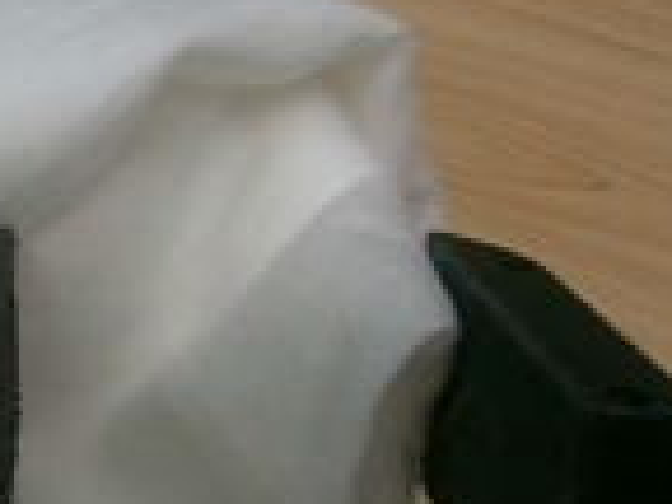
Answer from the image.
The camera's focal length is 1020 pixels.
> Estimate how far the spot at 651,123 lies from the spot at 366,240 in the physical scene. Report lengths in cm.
17.4 cm
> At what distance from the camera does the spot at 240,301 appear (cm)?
10.6 cm
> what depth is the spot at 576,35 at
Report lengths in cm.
28.6 cm
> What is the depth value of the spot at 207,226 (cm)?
11.3 cm
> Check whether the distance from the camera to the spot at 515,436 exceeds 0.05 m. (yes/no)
yes
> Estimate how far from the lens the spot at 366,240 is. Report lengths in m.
0.108 m
